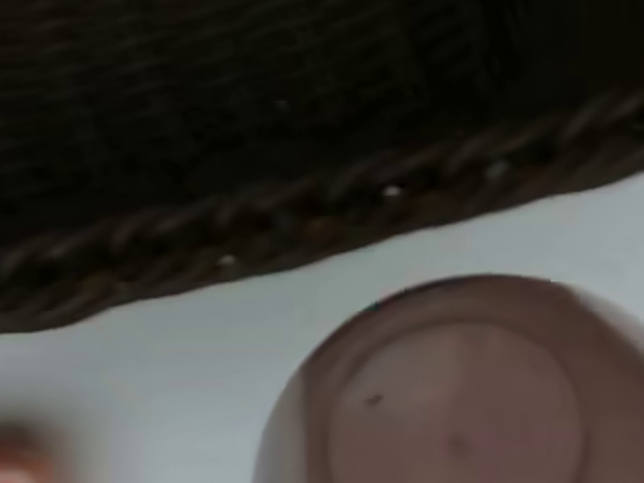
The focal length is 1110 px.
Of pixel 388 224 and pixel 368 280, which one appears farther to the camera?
pixel 368 280

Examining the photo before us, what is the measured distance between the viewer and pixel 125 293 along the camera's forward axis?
0.201 m

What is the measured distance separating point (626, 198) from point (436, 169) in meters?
0.122

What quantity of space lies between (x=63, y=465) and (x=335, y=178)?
0.139 meters

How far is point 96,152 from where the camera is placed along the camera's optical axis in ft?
0.922

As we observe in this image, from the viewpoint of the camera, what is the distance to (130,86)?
283 millimetres

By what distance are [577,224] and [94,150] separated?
0.126m

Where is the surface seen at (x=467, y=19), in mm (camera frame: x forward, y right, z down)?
(282, 36, -55)

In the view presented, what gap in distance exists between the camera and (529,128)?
192 mm

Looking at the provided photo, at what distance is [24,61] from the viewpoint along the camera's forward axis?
284mm

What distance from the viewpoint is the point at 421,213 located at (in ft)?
0.624

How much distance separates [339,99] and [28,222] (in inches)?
3.30

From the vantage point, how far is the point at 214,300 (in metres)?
0.291

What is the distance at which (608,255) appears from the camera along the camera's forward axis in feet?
0.973

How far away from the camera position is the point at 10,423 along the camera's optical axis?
289 mm

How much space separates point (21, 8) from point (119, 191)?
0.180ft

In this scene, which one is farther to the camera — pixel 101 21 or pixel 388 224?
pixel 101 21

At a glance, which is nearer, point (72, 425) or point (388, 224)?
point (388, 224)

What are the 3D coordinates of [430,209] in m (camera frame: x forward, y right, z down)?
(0.190, 0.018, -0.005)

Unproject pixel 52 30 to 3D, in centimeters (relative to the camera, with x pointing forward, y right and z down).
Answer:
(28.4, -6.9, -5.4)
